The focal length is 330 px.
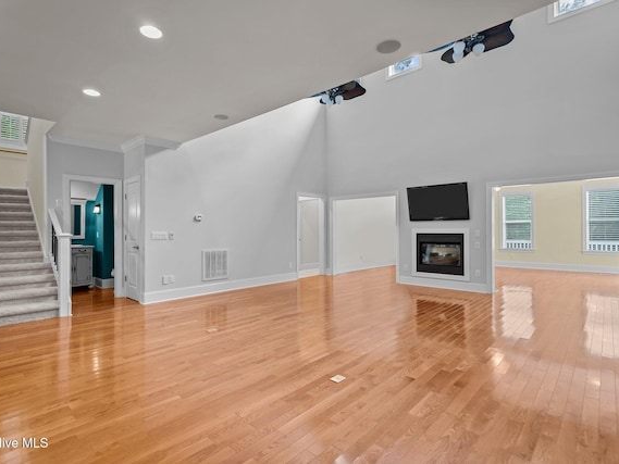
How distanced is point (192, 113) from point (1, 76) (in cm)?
186

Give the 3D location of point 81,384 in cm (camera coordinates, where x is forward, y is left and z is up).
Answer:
(257, 181, -121)

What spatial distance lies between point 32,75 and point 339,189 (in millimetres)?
6417

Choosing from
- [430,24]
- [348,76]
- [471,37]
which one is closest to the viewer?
[430,24]

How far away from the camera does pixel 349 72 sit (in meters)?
3.20

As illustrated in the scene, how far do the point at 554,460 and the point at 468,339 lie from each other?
1.97m

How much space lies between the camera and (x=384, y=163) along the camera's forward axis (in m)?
7.64

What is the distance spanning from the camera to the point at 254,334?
3860mm

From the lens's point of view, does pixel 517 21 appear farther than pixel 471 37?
Yes

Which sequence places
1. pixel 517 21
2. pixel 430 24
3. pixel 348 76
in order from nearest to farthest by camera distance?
1. pixel 430 24
2. pixel 348 76
3. pixel 517 21

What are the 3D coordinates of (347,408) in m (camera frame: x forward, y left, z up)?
(2.26, -0.25, -1.19)

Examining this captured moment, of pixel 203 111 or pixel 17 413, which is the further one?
pixel 203 111

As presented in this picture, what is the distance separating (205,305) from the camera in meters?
5.31

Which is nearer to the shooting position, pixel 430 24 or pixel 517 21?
pixel 430 24

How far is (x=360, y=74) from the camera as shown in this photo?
3.28 meters

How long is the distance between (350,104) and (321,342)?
256 inches

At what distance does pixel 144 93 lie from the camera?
3.66 m

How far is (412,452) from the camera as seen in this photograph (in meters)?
1.82

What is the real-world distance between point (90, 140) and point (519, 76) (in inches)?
295

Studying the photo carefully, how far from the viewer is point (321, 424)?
2067 millimetres

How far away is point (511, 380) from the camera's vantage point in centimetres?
270

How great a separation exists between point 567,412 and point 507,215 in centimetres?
945

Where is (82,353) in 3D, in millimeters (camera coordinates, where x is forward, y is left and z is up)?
(3223, 2258, -1209)
